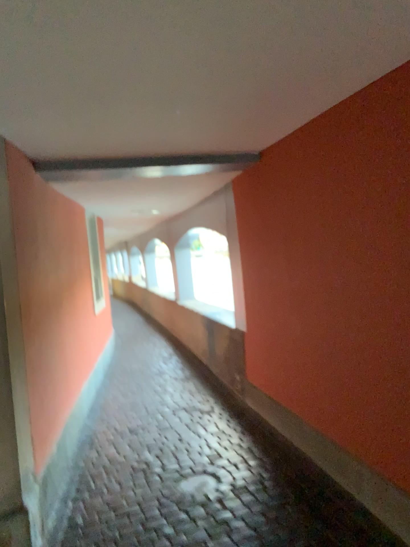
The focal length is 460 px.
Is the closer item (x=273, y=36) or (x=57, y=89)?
(x=273, y=36)

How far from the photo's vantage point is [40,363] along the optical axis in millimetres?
2768

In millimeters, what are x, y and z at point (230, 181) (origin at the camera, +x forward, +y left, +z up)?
(3885, -225, 725)

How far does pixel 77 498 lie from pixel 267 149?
2529 millimetres

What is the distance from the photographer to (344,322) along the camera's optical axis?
8.12 feet

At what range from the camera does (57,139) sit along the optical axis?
2365 millimetres

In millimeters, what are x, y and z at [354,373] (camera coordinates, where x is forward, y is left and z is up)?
(2414, -790, -558)

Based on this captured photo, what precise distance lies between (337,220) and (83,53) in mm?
1522

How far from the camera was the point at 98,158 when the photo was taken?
9.30 ft

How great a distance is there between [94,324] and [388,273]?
3.51 meters

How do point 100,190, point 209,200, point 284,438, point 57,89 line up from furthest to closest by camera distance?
point 209,200 → point 100,190 → point 284,438 → point 57,89

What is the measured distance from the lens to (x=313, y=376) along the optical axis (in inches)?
113

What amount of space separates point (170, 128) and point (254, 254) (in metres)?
1.52

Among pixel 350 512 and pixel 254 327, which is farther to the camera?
pixel 254 327

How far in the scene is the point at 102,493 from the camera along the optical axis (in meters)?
2.79

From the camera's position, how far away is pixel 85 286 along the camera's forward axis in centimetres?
489

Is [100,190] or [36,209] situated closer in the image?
[36,209]

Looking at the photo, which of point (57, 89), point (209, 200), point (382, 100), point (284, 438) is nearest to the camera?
point (57, 89)

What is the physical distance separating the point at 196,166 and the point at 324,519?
222 cm

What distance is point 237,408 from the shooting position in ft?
13.3

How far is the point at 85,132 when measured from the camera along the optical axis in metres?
2.31

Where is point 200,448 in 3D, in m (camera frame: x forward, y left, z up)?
(3.25, 0.02, -1.28)

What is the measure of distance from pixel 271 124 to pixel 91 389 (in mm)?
3057
